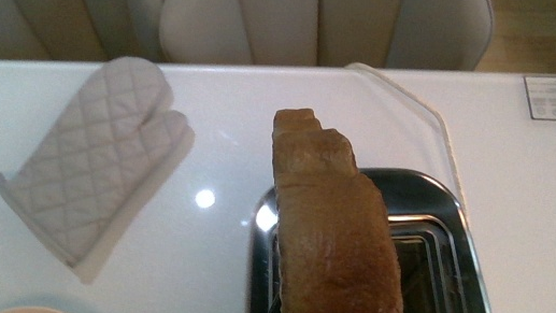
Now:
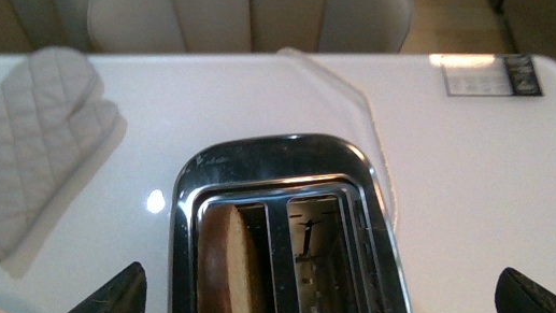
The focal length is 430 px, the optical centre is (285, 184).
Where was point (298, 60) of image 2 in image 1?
[368, 76]
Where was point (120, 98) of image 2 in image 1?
[189, 109]
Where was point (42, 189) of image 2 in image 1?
[113, 199]
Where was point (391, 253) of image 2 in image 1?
[483, 307]
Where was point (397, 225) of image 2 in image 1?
hidden
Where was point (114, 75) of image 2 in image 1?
[183, 85]
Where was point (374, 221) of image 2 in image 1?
[464, 270]
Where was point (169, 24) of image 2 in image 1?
[238, 33]
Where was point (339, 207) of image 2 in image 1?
[425, 250]
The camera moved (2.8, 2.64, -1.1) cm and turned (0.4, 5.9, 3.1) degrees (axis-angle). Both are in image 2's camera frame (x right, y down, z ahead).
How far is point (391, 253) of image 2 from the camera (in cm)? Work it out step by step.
In image 1: (483, 307)
Lens distortion: small
With the camera's turn undone = (483, 307) rotated by (-0.4, -5.9, -3.1) degrees = (438, 296)
Parallax in x = 438 - 391 = 47 px
Pixels from centre = 438 - 285 = 153 px
Depth = (focal length · move right - pixels from centre · move ahead) / parallax = (430 · 2.8 - 153 · (-1.1)) / 47 = (1204 - (-168.3)) / 47 = 1372.3 / 47 = 29.2 cm
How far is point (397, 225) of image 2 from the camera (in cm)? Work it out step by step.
In image 1: hidden, so can't triangulate
Estimated depth ≈ 50.2 cm
